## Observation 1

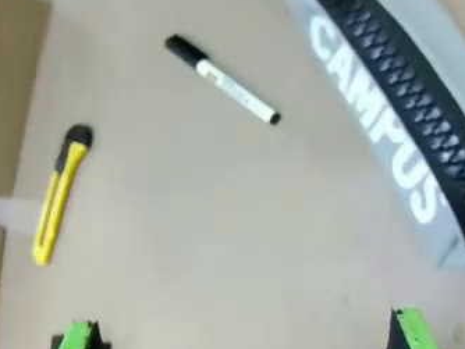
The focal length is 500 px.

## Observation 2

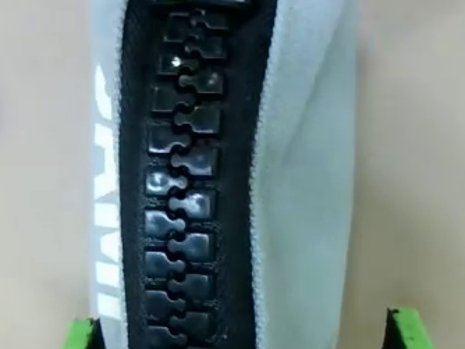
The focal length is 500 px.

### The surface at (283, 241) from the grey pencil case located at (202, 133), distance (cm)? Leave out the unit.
3.2

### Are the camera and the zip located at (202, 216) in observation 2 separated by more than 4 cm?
yes

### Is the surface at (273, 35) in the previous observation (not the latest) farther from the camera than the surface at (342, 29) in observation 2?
yes

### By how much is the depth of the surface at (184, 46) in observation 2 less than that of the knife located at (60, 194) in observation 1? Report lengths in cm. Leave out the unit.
38.5

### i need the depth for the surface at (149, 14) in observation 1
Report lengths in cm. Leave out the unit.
47.3

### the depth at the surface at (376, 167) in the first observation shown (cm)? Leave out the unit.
32.6

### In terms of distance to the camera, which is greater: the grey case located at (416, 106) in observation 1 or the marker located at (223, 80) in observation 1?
marker

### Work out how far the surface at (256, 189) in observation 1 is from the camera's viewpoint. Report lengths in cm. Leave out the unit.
37.4

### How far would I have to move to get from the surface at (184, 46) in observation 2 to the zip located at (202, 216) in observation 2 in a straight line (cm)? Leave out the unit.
3.4

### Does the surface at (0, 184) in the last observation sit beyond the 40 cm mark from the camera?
no

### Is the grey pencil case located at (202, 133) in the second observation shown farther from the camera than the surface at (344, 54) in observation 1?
no

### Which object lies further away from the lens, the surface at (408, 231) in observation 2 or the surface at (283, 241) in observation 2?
surface at (408, 231) in observation 2

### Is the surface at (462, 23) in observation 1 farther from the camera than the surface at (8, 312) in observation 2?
yes

